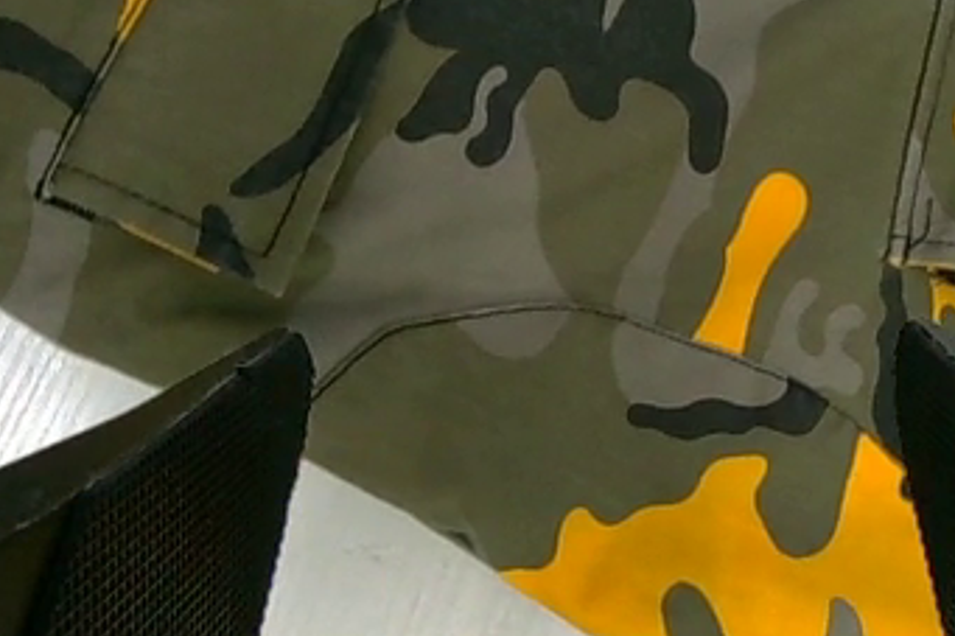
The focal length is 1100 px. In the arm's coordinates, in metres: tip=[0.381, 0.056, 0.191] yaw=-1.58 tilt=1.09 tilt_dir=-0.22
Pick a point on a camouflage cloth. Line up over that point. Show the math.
Camouflage cloth: pixel (256, 26)
Spot straight below the gripper: (397, 371)
Gap right in the picture ≈ -0.038 m
Gap up in the picture ≈ 0.082 m
Picture right, in the arm's axes = (cos(yaw), sin(yaw)) = (cos(-1.58), sin(-1.58)) = (-0.009, -1.000)
Picture up, in the arm's axes = (-sin(yaw), cos(yaw)) = (1.000, -0.009)
Move = gap right · picture right + gap up · picture up = -0.038 · (-0.009, -1.000) + 0.082 · (1.000, -0.009) = (0.082, 0.037) m
Target = tip + move = (0.381, 0.056) + (0.082, 0.037) = (0.463, 0.093) m
Length of the move = √(0.082² + 0.037²) = 0.090 m
Lined up before moving (within 0.02 m)? 0.090 ≥ 0.02, so no
